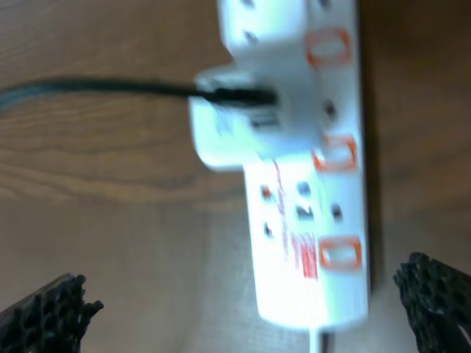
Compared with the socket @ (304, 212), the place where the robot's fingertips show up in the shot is lower.
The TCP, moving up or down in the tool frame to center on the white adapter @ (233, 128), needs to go 25 mm up.
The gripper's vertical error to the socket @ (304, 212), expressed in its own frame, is 22 mm down.
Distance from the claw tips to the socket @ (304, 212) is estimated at 95 mm.
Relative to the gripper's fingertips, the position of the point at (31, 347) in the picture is lower.
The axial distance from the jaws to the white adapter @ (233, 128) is 84 mm.
